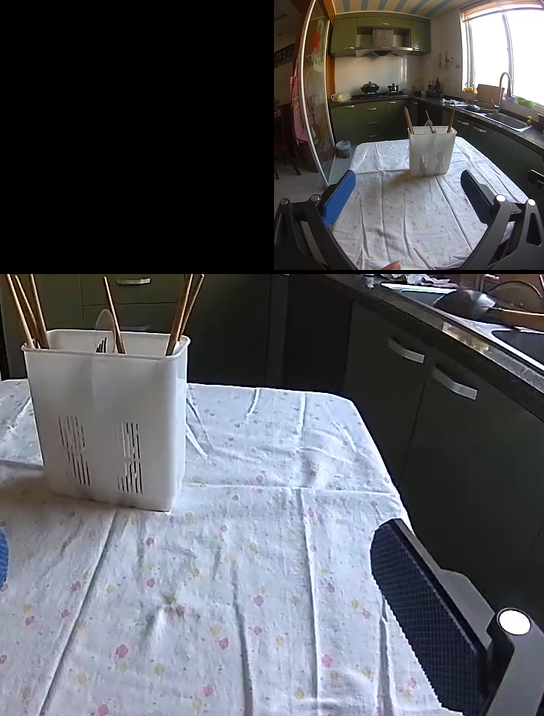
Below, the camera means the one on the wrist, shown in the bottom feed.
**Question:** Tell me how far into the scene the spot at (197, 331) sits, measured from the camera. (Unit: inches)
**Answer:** 77.6in

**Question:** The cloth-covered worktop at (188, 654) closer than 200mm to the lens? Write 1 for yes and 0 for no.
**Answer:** 0

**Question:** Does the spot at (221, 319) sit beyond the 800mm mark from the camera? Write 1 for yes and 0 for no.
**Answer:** 1

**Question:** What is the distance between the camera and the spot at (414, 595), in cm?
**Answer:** 9.6cm

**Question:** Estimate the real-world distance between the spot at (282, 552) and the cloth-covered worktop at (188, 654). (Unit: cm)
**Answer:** 13.3cm

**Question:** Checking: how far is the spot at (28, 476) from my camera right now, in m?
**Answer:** 0.434m

